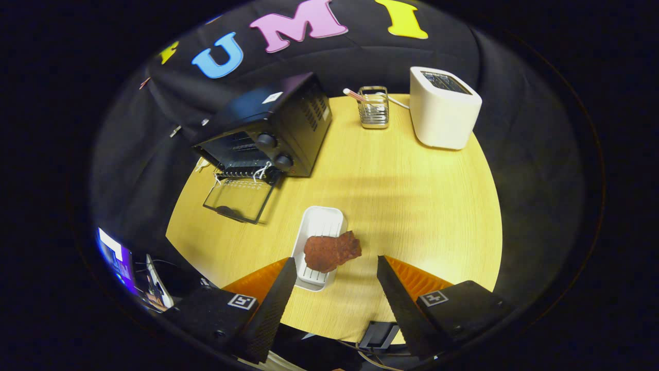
Where in the image do you see a white toaster, and how far from the camera (in inches)? Answer "missing" if you can't see it. x=443, y=107, 8.4 inches
Do you think the black toaster oven or the spot at x=358, y=226 is closer to the camera? Answer "missing" if you can't see it. Should be the black toaster oven.
Locate the white ribbed tray with one point. Answer "missing" if you can't see it. x=321, y=221
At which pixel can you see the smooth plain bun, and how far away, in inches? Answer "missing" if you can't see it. missing
Range to the spot at x=353, y=212? I need it in inches. The camera is 12.5 inches from the spot at x=353, y=212.
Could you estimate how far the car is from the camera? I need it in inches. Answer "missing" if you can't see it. missing
